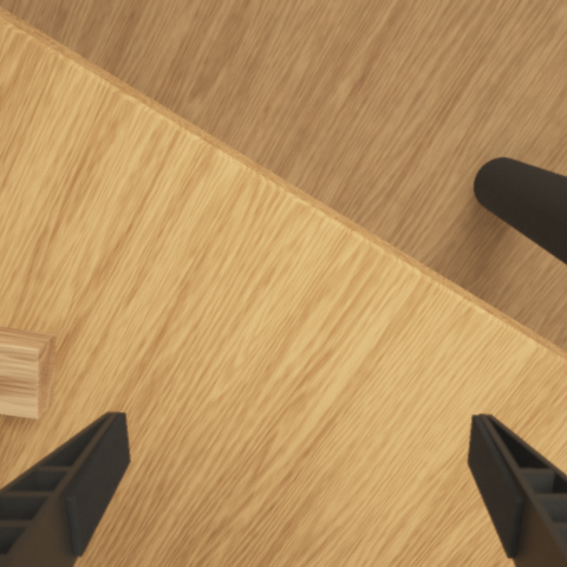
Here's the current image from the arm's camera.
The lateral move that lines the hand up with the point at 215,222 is 2 in left.
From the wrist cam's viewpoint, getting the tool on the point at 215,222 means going up.
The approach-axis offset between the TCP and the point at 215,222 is 6 in.
